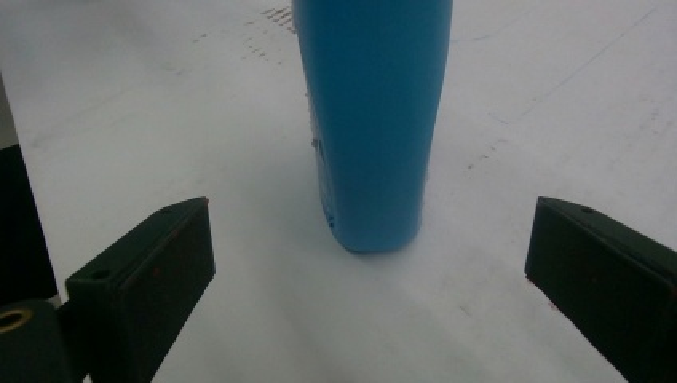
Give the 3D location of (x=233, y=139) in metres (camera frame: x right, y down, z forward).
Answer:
(-0.092, -0.045, 0.306)

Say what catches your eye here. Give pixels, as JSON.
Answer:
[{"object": "blue bottle", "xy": [371, 120]}]

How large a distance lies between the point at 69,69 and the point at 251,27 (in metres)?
0.226

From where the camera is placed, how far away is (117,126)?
33.5cm

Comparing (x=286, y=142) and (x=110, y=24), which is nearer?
(x=286, y=142)

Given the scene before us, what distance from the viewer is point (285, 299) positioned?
0.702ft

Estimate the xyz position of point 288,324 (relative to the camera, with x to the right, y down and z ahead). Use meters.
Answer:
(-0.029, 0.078, 0.203)

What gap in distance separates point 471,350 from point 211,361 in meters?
0.143

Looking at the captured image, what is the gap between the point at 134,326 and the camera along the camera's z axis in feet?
0.204

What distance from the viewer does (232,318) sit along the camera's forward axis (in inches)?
8.23

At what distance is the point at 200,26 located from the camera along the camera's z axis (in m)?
0.434

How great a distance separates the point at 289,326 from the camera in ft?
0.664

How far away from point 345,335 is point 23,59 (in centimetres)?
54.2

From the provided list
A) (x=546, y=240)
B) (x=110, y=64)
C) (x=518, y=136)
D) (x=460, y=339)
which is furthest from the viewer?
(x=110, y=64)

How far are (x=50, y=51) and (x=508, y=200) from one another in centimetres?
56.7

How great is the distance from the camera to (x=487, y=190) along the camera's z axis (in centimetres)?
24.5

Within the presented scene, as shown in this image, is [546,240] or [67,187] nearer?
[546,240]

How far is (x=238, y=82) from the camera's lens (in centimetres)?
35.3
